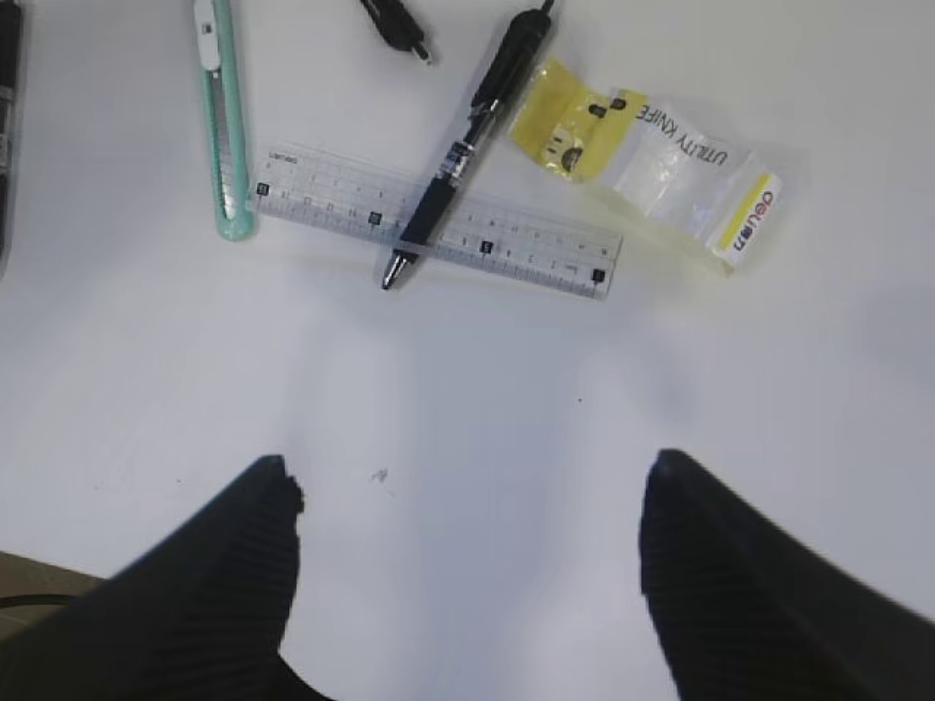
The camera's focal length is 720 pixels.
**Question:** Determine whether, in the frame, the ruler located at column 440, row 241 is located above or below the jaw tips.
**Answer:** above

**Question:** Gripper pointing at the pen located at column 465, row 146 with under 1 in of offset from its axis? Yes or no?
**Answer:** yes

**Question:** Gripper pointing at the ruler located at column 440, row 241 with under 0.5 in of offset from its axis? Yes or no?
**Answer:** no

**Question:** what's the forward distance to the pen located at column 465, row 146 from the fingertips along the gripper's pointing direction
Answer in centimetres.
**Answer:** 21.7 cm

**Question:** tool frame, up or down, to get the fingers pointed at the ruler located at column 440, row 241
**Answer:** down

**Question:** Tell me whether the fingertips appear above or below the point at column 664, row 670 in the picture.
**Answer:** above

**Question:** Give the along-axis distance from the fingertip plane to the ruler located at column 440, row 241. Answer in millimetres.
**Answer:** 203 mm

